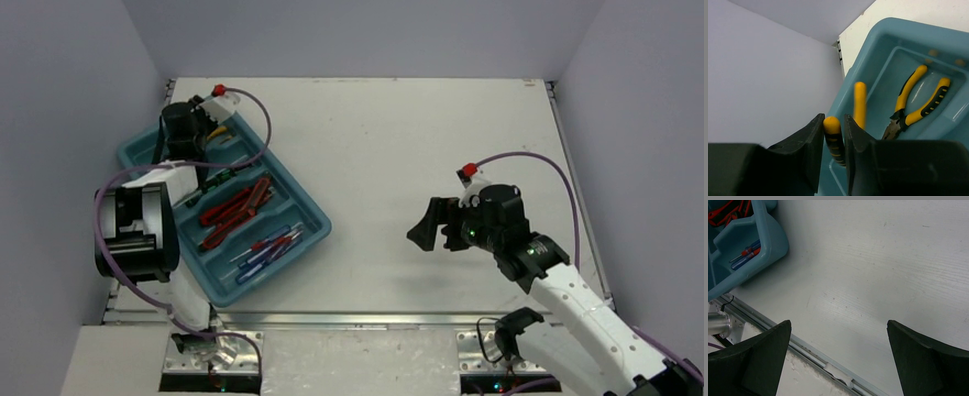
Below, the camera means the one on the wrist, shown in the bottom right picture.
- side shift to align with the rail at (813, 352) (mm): left by 56
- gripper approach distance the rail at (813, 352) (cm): 6.2
